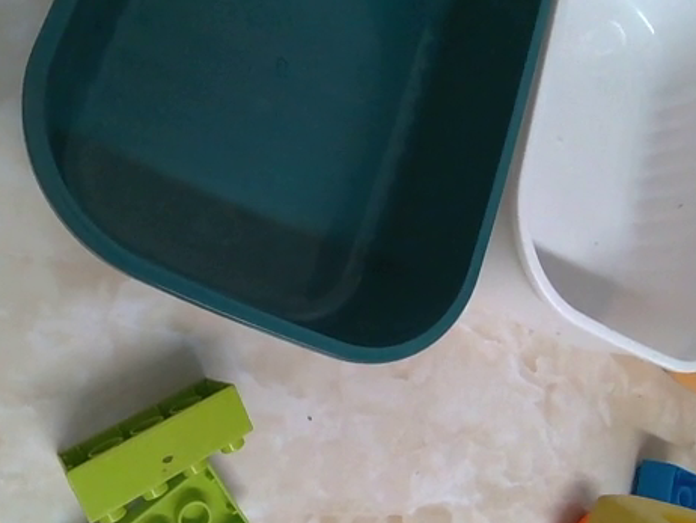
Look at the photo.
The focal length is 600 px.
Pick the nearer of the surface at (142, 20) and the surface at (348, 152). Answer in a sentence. Comparing the surface at (142, 20) with the surface at (348, 152), the nearer to the camera is the surface at (142, 20).
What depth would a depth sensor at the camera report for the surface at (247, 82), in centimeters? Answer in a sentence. From where the picture was taken, the surface at (247, 82) is about 25.6 centimeters away.
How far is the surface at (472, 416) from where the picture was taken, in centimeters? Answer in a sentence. The z-distance from the camera to the surface at (472, 416) is 30.6 centimeters.
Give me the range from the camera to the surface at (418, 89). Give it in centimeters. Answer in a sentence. The distance from the camera to the surface at (418, 89) comes out to 30.0 centimeters.
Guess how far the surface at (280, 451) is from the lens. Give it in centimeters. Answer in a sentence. Relative to the camera, the surface at (280, 451) sits at a depth of 24.8 centimeters.
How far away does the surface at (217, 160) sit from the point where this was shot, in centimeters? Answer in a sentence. The depth at the surface at (217, 160) is 24.5 centimeters.
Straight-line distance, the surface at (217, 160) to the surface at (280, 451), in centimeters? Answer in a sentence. The surface at (217, 160) and the surface at (280, 451) sit about 12.6 centimeters from each other.
